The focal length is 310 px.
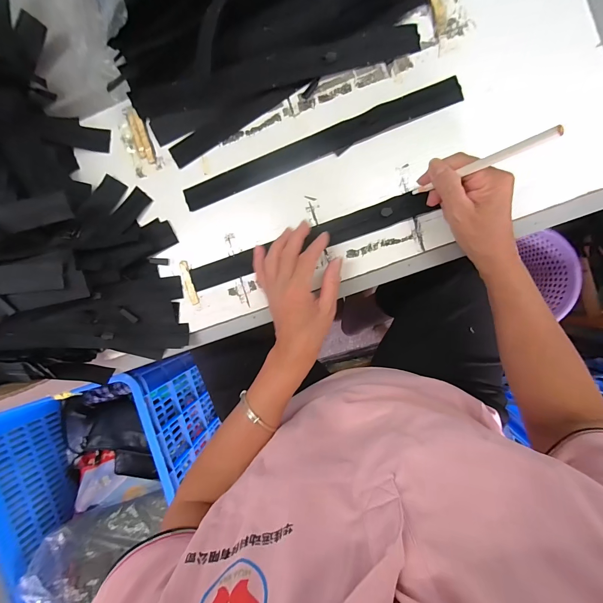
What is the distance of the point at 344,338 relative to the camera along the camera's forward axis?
43.58 inches

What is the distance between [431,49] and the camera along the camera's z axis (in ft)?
1.194

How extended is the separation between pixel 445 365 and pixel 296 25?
1.564ft

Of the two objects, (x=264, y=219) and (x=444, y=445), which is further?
(x=264, y=219)

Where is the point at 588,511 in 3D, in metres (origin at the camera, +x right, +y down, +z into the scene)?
(0.167, 0.122, 0.182)

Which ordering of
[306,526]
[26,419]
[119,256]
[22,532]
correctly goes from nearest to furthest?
[306,526] → [119,256] → [22,532] → [26,419]

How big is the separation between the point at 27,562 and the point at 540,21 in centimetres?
124.6

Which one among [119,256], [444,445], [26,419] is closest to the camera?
[444,445]

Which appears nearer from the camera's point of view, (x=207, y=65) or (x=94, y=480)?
(x=207, y=65)

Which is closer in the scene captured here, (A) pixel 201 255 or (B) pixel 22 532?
(A) pixel 201 255

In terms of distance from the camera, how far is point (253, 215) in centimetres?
40.0

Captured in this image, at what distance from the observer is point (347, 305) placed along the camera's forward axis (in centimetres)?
83.3

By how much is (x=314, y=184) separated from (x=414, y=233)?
137 mm

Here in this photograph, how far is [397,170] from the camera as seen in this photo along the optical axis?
0.377 m

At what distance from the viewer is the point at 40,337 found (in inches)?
14.98

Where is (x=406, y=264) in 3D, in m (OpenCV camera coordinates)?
(0.131, -0.046, 0.388)

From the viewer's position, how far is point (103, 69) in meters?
0.405

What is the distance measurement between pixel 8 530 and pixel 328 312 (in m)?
0.840

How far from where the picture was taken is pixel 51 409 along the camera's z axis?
80.2cm

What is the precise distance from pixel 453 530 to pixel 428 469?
0.043m

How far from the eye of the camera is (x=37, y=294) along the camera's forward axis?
350 millimetres

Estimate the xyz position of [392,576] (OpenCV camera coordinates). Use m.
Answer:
(0.048, 0.146, 0.166)

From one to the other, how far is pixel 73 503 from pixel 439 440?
94.5 centimetres
